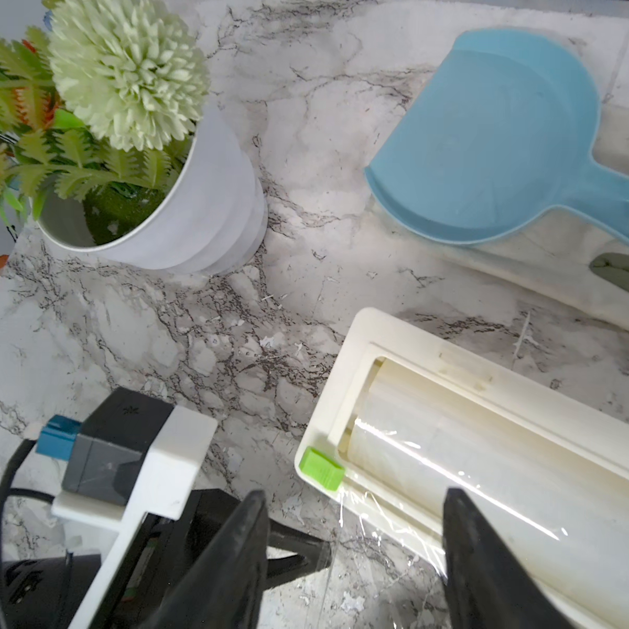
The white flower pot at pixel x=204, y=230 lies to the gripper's left.
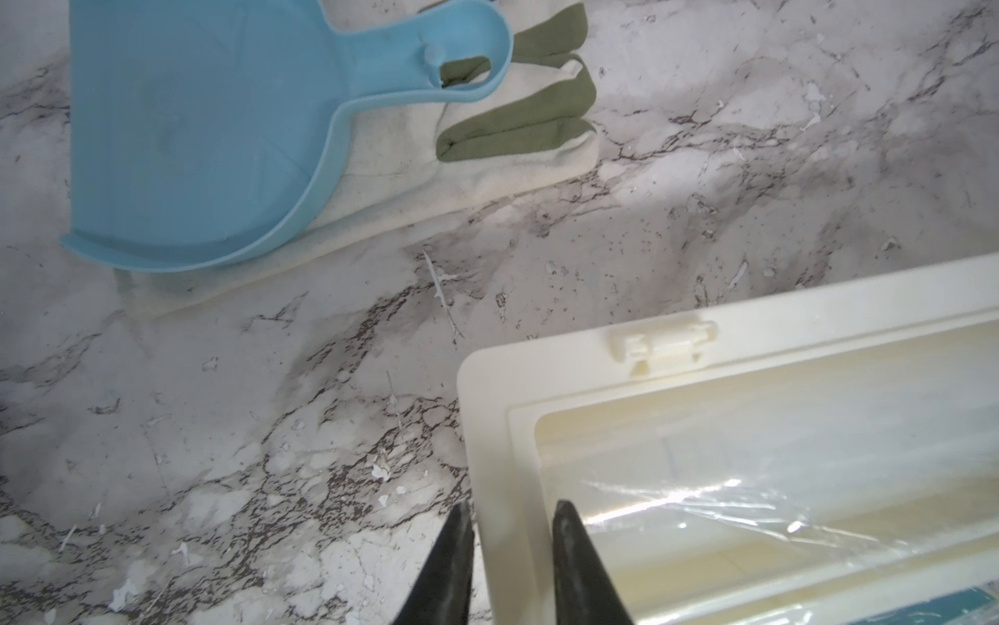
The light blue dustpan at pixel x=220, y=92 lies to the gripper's left.
